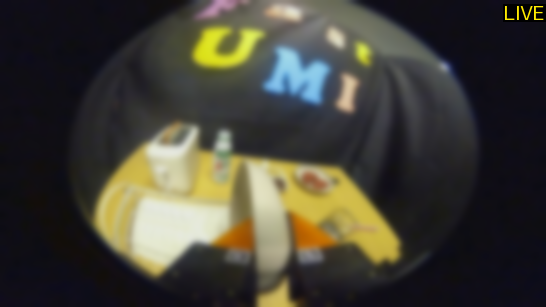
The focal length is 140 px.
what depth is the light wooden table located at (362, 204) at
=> 0.488 meters
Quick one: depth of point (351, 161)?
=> 1.053 meters
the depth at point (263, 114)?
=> 0.685 meters
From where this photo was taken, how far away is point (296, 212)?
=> 0.404 meters
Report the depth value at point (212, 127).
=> 0.635 meters
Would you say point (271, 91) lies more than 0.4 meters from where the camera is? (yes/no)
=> Yes
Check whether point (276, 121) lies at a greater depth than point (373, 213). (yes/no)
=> Yes
